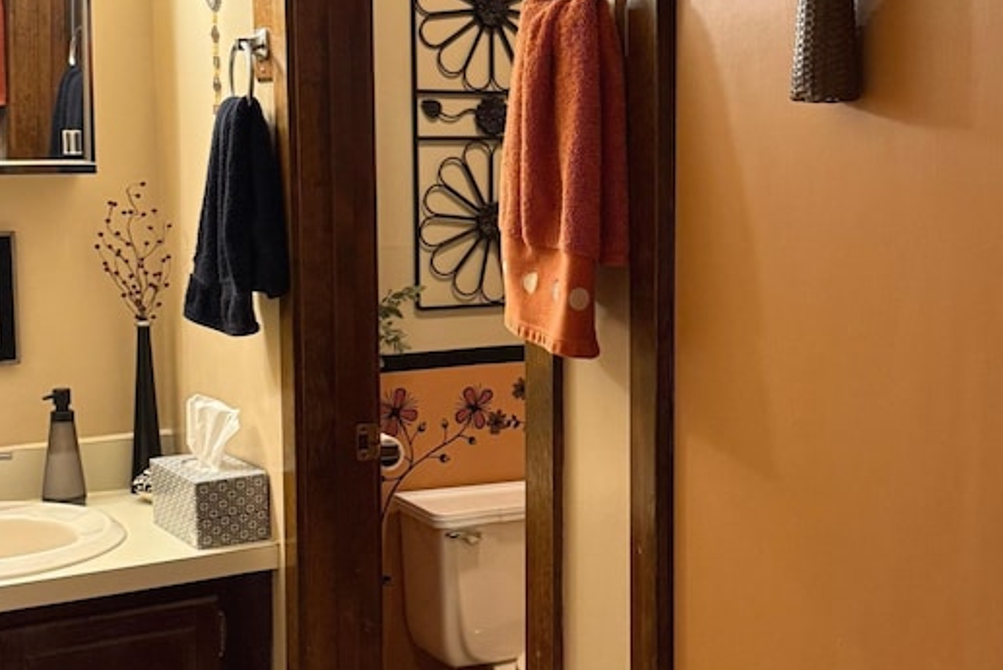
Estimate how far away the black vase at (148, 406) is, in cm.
307.8
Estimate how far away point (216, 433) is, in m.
2.855
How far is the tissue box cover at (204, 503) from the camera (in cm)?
271.9
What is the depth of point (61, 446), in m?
2.996
